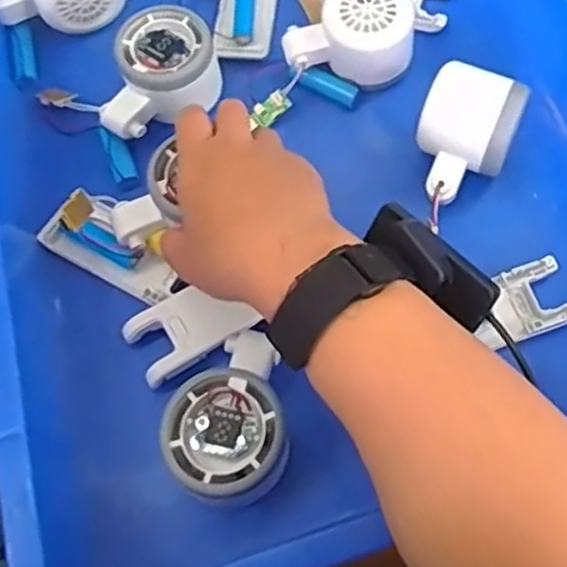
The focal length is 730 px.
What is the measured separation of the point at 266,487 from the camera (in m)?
0.39

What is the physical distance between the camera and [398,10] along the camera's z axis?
0.43 meters

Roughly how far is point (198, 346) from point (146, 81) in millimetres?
162

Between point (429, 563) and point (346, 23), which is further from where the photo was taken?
point (346, 23)

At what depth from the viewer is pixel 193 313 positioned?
41.2 centimetres

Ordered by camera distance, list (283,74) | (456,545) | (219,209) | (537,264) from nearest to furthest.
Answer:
(456,545) < (219,209) < (537,264) < (283,74)

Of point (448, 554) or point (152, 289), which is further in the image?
point (152, 289)

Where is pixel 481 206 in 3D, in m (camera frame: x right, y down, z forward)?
(0.122, -0.047, 0.437)

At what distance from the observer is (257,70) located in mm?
476

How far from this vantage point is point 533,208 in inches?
17.17

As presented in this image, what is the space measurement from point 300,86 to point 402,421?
25.7 cm

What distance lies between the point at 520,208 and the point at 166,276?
218 mm

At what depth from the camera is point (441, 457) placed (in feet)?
0.93

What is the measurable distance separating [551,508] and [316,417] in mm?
153

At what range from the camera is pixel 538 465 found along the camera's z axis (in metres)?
0.27

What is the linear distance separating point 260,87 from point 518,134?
0.559ft

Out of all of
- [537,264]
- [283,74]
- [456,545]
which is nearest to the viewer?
[456,545]

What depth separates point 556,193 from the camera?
0.44 metres

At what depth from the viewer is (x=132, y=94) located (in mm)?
444

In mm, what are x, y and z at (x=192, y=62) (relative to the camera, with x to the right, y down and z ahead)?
(-54, -133, 432)

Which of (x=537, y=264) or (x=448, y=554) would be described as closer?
(x=448, y=554)

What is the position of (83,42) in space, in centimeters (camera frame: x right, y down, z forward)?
(-13.9, -16.8, 50.8)

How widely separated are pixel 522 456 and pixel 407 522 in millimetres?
50
